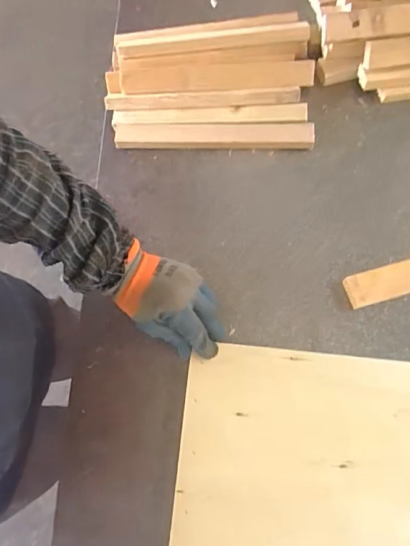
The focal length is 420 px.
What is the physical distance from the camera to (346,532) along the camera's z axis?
45.2 centimetres

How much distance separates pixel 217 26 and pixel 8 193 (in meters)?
0.452

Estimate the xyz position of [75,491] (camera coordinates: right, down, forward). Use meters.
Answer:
(-0.151, 0.256, 0.488)

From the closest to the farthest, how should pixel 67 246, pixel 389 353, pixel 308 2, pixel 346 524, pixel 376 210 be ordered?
pixel 67 246
pixel 346 524
pixel 389 353
pixel 376 210
pixel 308 2

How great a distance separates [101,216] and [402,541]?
0.474m

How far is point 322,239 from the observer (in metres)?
0.558

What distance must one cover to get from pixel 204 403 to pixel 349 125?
0.452 metres

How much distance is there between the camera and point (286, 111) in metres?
0.601

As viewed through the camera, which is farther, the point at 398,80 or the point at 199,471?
the point at 398,80

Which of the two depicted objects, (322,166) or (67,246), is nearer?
(67,246)

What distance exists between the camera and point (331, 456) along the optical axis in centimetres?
47.1

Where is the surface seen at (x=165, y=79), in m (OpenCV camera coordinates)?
(-0.060, -0.292, 0.627)

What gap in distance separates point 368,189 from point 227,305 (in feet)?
0.850

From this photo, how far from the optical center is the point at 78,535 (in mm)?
467

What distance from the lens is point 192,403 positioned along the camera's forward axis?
483mm

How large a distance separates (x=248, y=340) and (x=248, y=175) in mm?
238

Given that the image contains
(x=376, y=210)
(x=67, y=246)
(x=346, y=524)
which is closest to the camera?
(x=67, y=246)

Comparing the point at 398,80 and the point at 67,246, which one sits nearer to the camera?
the point at 67,246

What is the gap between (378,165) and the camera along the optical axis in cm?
59.8

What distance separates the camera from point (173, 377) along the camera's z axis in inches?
20.58

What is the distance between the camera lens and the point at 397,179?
593 mm

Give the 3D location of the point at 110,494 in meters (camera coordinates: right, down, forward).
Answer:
(-0.108, 0.255, 0.480)

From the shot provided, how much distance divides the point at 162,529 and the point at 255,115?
541 mm
